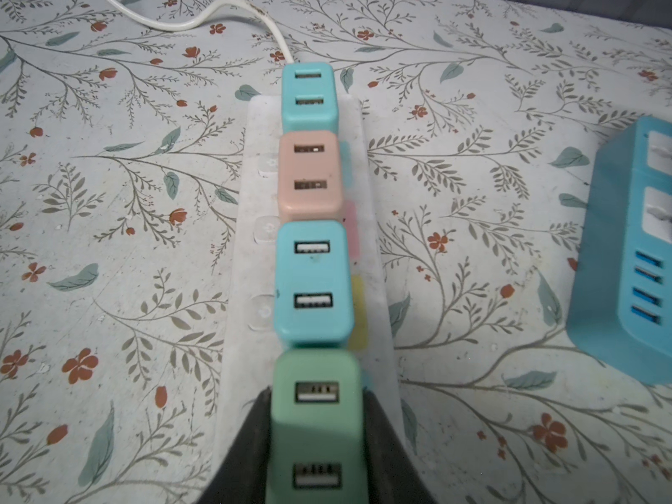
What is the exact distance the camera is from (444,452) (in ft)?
0.468

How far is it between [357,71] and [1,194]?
287mm

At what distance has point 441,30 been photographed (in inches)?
11.29

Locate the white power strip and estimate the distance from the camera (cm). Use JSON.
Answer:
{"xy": [242, 261], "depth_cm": 14.3}

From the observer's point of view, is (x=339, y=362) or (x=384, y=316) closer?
(x=339, y=362)

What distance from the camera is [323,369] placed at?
8.1 cm

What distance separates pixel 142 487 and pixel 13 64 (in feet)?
1.139

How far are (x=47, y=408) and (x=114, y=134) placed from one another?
0.178m

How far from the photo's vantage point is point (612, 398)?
159mm

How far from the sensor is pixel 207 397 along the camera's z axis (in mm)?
143

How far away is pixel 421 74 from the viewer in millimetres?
258

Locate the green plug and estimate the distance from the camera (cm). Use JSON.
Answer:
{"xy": [313, 379], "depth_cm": 8.0}

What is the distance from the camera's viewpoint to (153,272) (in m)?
0.167

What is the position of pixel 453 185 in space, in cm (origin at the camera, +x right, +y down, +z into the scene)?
(8.4, -4.6, 20.9)

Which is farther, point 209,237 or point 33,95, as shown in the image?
point 33,95

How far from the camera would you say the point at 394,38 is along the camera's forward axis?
27.8cm

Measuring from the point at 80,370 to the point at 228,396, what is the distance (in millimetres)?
94

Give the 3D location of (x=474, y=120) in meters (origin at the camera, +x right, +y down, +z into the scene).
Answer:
(0.112, -0.101, 0.237)

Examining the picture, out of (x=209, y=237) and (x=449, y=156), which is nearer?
(x=209, y=237)
